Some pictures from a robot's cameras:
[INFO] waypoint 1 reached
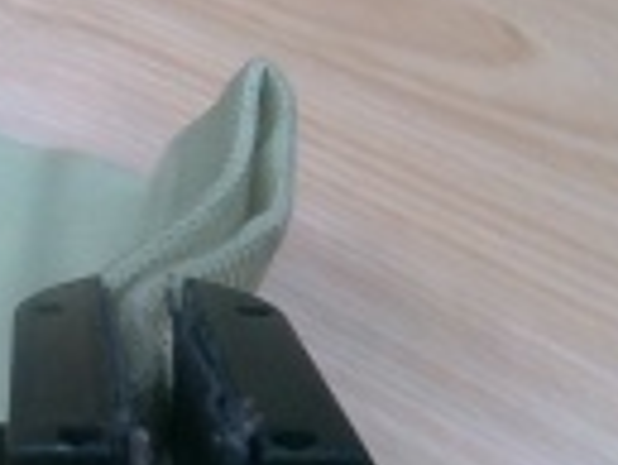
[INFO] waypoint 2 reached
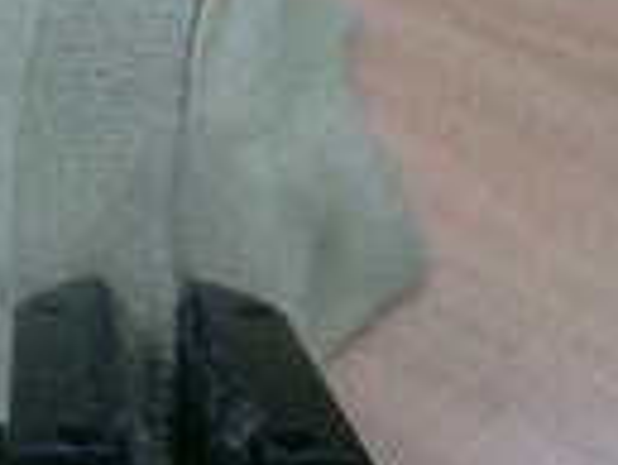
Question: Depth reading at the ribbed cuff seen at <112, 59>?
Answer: 111 mm

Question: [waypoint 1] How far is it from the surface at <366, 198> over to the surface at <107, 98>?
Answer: 53 mm

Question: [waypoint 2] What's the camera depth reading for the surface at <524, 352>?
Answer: 207 mm

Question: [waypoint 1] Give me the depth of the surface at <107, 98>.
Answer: 204 mm

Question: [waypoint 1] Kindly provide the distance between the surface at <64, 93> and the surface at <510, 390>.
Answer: 98 mm

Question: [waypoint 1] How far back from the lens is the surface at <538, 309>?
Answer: 200 mm

